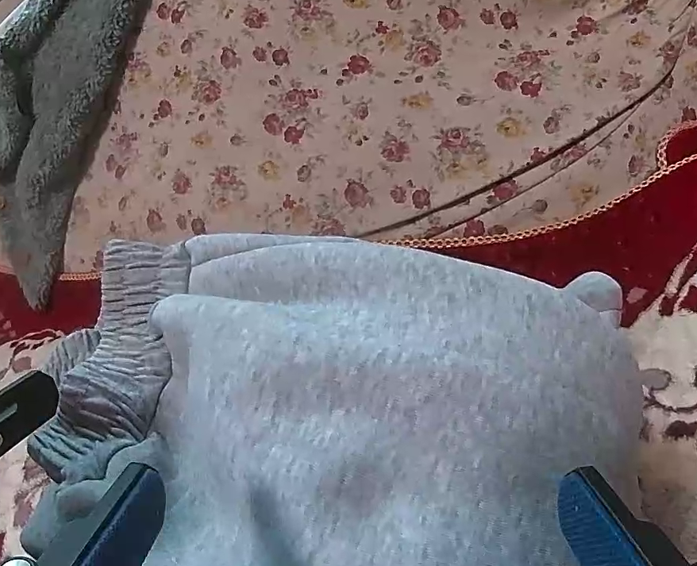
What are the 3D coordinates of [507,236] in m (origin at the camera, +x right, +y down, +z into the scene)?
(0.158, -0.048, 0.467)

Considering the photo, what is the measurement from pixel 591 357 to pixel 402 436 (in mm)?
82

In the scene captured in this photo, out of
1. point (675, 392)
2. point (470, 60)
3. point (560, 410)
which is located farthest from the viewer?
point (470, 60)

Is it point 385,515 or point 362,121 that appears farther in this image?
point 362,121

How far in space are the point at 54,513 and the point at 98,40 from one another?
599 millimetres

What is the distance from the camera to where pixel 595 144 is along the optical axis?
1.396ft

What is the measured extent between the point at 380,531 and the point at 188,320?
0.11 m

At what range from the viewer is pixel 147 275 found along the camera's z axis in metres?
0.23

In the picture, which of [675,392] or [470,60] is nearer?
[675,392]

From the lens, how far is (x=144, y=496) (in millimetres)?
98

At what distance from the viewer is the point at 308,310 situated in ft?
0.64

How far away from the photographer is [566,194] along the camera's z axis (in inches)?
17.45

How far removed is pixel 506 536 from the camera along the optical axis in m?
0.12

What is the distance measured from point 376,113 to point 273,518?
17.43 inches

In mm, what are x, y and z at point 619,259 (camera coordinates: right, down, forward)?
(241, -25, 389)

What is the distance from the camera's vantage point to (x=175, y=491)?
0.16 m

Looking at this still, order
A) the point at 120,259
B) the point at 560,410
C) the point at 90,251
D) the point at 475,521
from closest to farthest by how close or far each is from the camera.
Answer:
the point at 475,521
the point at 560,410
the point at 120,259
the point at 90,251

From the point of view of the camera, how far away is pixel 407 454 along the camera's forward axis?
14.6cm

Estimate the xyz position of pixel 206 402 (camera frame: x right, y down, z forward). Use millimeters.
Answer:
(-52, 43, 169)

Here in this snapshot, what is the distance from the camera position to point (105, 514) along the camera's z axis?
8.5 cm

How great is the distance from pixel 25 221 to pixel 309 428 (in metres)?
0.67

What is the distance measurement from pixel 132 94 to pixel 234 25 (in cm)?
17.7

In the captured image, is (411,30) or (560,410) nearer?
(560,410)
